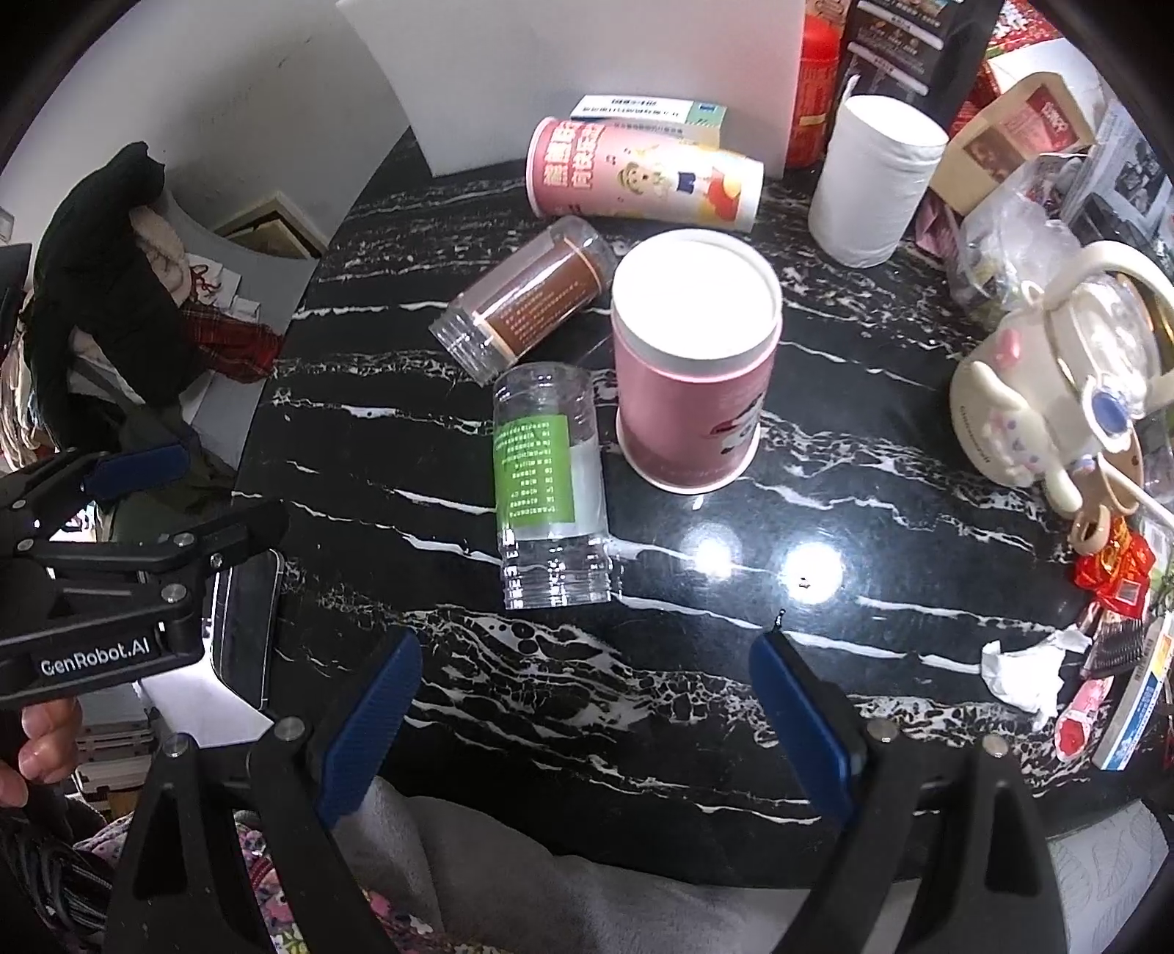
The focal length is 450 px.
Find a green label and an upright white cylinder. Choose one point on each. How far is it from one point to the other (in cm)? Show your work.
Green label: pixel (547, 492), depth ≈ 21.8 cm
Upright white cylinder: pixel (874, 177), depth ≈ 18.2 cm
Offset in the image plane ≈ 28.6 cm
Depth offset = 21.8 − 18.2 = 3.6 cm
Distance = √(offset in the image plane² + depth offset²) = √(28.6² + 3.6²) = 28.8 cm
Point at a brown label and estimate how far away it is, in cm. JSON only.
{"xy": [529, 305], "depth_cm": 25.1}
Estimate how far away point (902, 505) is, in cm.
23.5
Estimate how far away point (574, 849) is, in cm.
23.4
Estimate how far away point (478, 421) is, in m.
0.298
